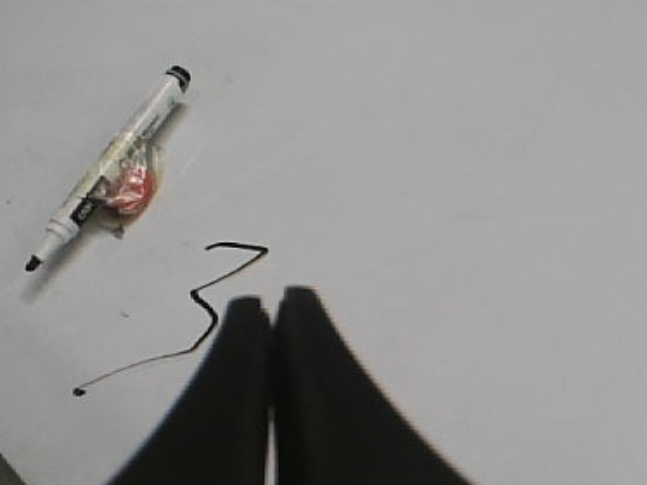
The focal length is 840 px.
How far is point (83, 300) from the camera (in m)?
0.42
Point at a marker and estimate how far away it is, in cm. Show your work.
Position in the image: (83, 201)
Edges: (29, 271), (185, 71)
Size in pixels = sqrt((185 - 29)^2 + (271 - 71)^2) = 254 px
True size ≈ 14.2 cm
Depth = focal length * true size / size in pixels = 840 * 14.2 / 254 = 47.0 cm
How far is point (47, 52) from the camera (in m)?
0.57
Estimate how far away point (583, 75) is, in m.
0.41
